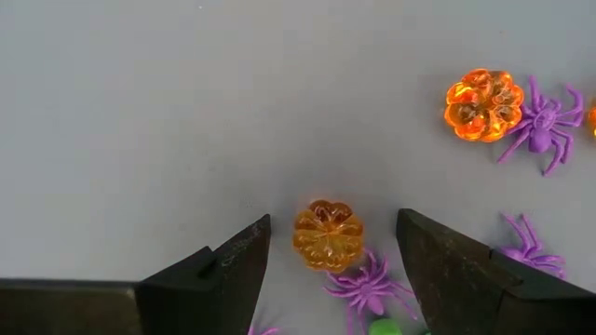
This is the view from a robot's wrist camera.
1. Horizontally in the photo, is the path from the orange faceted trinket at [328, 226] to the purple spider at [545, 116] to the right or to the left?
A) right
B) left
A)
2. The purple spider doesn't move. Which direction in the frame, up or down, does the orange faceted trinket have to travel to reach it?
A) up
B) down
A)
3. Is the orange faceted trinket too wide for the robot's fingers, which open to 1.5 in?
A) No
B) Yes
A)
